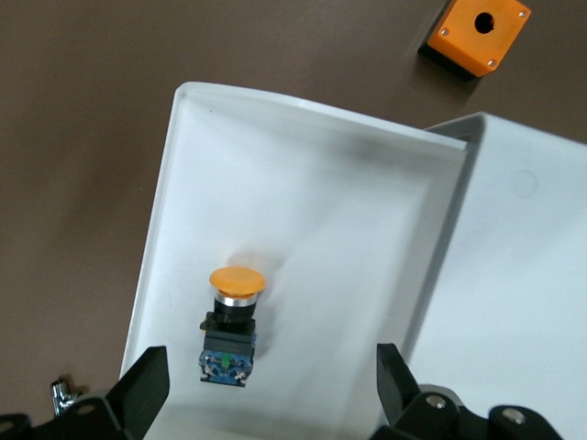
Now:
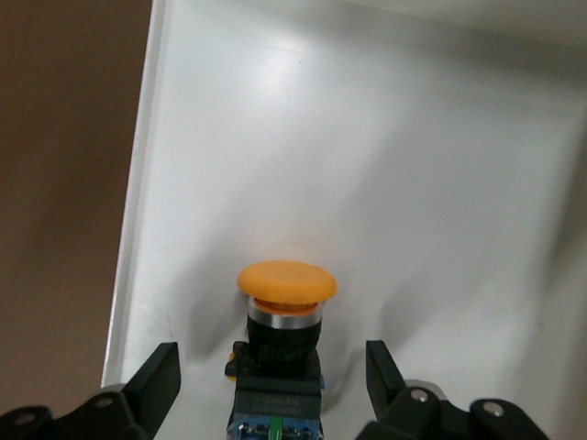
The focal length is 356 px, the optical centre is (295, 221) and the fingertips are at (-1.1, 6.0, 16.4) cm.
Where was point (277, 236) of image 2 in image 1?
[235, 251]
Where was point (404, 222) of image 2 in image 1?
[312, 248]
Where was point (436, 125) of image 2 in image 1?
[334, 192]
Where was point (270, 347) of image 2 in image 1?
[224, 315]
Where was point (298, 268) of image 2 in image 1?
[245, 272]
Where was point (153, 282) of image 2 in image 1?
[162, 274]
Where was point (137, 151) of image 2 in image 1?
[158, 189]
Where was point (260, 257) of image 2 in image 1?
[225, 263]
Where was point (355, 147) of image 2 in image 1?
[285, 202]
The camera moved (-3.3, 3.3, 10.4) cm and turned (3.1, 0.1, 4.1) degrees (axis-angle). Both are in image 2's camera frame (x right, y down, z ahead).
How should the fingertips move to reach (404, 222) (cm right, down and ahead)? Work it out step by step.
Match in image 1: (312, 248)
Lens distortion: small
Corrected for the turn = (312, 248) rotated by (-3.1, -0.1, -4.1) degrees = (314, 266)
Disparity in x = 314 - 404 = -90 px
Pixels from centre = 314 - 295 = 19 px
Depth = (focal length * move right - pixels from centre * move ahead) / disparity = (356 * (-3.3) - 19 * 10.4) / (-90) = (-1174.8 - 197.6) / (-90) = -1372.4 / (-90) = 15.2 cm
Right of the camera = (x - centre x) * depth / focal length = (404 - 295) * 15.2 / 356 = 4.7 cm
Down from the camera = (y - centre y) * depth / focal length = (222 - 221) * 15.2 / 356 = 0.0 cm
From the fingertips = (right, down, depth) - fingertips = (4.7, 0.0, 15.2) - (-1.1, 6.0, 16.4) = (5.8, -6.0, -1.2) cm
Would closing now pinch that exact spot? no
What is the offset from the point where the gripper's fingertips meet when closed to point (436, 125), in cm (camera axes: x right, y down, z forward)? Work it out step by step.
Match in image 1: (334, 192)
Lens distortion: small
Corrected for the turn = (334, 192) rotated by (-3.1, -0.1, -4.1) degrees = (332, 209)
Disparity in x = 332 - 436 = -104 px
Pixels from centre = 332 - 295 = 37 px
Depth = (focal length * move right - pixels from centre * move ahead) / disparity = (356 * (-3.3) - 37 * 10.4) / (-104) = (-1174.8 - 384.8) / (-104) = -1559.6 / (-104) = 15.0 cm
Right of the camera = (x - centre x) * depth / focal length = (436 - 295) * 15.0 / 356 = 5.9 cm
Down from the camera = (y - centre y) * depth / focal length = (125 - 221) * 15.0 / 356 = -4.0 cm
From the fingertips = (right, down, depth) - fingertips = (5.9, -4.0, 15.0) - (-1.1, 6.0, 16.4) = (7.0, -10.0, -1.4) cm
Would closing now pinch that exact spot? no
